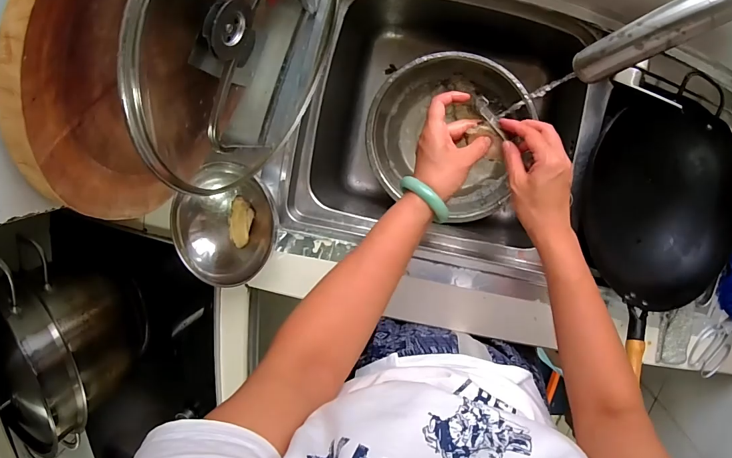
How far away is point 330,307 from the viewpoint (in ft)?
1.29

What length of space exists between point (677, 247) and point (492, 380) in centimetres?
45.3

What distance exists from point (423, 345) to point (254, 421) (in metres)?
0.24

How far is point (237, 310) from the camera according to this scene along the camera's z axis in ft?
2.13

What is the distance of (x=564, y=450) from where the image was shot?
24.3 cm

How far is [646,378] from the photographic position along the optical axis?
0.95 m

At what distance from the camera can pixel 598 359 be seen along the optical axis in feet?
1.18

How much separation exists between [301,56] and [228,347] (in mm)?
482

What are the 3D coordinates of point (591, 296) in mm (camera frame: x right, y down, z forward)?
(231, 67, 373)

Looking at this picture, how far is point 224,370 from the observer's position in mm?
669

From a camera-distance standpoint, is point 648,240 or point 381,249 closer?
point 381,249

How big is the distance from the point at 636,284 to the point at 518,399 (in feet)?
1.11

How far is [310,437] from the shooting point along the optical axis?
246 mm

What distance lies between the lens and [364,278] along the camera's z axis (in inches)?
15.86

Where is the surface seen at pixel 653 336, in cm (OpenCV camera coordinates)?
(47.8, 17.6, 54.7)

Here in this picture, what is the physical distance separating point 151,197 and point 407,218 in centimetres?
29.4

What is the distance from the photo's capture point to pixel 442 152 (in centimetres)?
43.5

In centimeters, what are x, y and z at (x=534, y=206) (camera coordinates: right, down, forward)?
(17.6, -2.6, 40.5)

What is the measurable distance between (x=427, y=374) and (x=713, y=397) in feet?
2.52

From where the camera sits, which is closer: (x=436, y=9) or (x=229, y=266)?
(x=229, y=266)
